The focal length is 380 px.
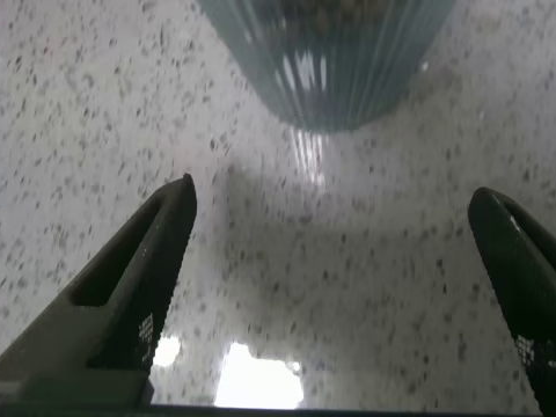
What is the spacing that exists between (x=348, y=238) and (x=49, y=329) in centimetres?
10.6

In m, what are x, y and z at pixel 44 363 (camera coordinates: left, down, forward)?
(0.040, 0.027, 0.066)

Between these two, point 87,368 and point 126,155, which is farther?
point 126,155

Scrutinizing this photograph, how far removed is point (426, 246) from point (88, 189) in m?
0.146

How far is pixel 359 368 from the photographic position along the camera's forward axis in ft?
0.470

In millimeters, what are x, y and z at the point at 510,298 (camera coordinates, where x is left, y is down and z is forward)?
(-63, 24, 97)

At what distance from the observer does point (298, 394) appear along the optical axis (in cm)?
14.5

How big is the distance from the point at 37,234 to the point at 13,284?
0.023 metres

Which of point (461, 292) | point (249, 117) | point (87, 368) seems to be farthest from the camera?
point (249, 117)

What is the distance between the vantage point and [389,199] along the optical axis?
5.92 inches

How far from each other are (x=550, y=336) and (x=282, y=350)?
9.5 centimetres

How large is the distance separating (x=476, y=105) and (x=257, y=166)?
0.094 meters

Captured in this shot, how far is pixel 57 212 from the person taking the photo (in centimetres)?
17.0

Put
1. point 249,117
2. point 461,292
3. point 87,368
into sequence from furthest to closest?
1. point 249,117
2. point 461,292
3. point 87,368

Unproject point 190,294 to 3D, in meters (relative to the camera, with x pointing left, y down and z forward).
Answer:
(0.036, 0.035, 0.156)

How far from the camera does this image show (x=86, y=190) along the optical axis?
16.9 centimetres

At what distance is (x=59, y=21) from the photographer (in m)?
0.183

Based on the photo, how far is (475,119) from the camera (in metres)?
0.150

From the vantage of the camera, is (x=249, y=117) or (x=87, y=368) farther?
(x=249, y=117)

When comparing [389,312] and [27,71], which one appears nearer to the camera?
[389,312]

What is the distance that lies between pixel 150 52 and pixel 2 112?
0.074 meters

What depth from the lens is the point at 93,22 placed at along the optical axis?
0.180 m

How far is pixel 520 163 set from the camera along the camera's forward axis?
145 millimetres
